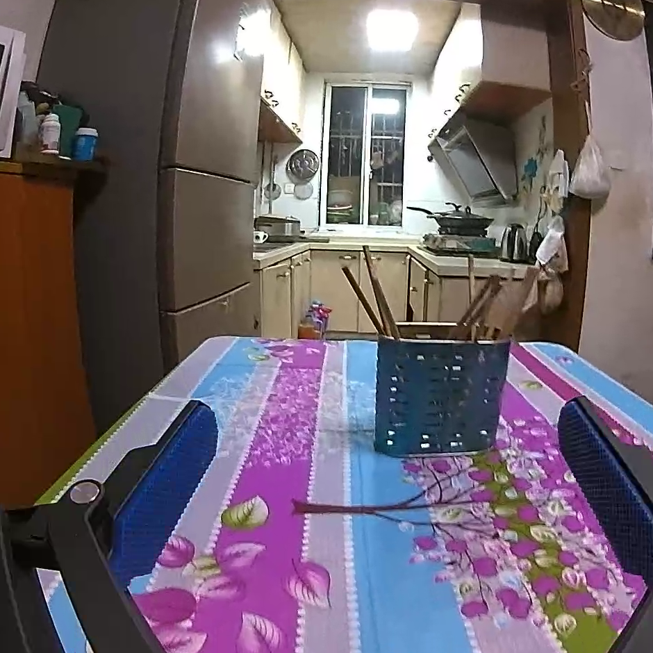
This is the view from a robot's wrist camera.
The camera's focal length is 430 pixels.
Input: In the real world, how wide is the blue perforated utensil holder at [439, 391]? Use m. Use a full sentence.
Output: The blue perforated utensil holder at [439, 391] has a width of 0.139 m.
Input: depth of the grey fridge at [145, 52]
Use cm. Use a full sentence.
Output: Measured from the camera, the grey fridge at [145, 52] is 87.2 cm away.
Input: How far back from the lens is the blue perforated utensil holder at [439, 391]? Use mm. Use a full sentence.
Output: The depth of the blue perforated utensil holder at [439, 391] is 448 mm.
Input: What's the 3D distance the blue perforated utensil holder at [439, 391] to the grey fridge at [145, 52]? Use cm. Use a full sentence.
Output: The vector from the blue perforated utensil holder at [439, 391] to the grey fridge at [145, 52] has a length of 106.7 cm.
